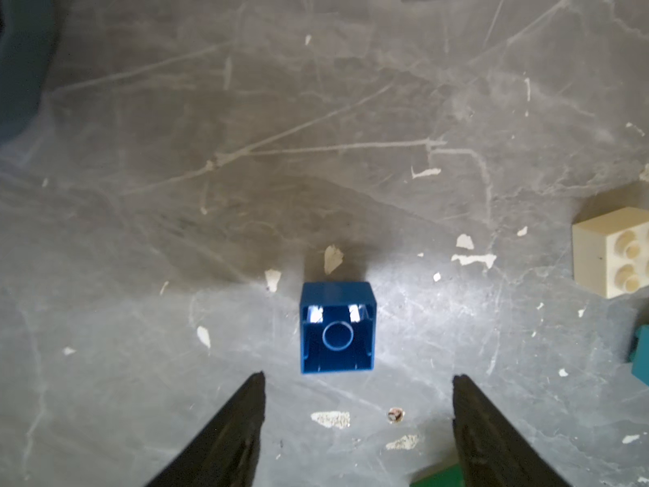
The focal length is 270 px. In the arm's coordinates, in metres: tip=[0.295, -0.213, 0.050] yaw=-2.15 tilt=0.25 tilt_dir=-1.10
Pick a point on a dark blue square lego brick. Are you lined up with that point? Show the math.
Dark blue square lego brick: pixel (337, 310)
Going straight down, the gripper lands at: (347, 346)
Offset right in the image ≈ -0.004 m
Offset up in the image ≈ 0.017 m
Image right, in the arm's axes = (cos(yaw), sin(yaw)) = (cos(-2.15), sin(-2.15)) = (-0.547, -0.837)
Image up, in the arm's axes = (-sin(yaw), cos(yaw)) = (0.837, -0.547)
Move = offset right × image right + offset up × image up = -0.004 × (-0.547, -0.837) + 0.017 × (0.837, -0.547) = (0.016, -0.006) m
Target = tip + move = (0.295, -0.213) + (0.016, -0.006) = (0.311, -0.219) m
Distance to move = √(0.016² + (-0.006)²) = 0.017 m
Lined up (within 0.02 m)? 0.017 < 0.02, so yes
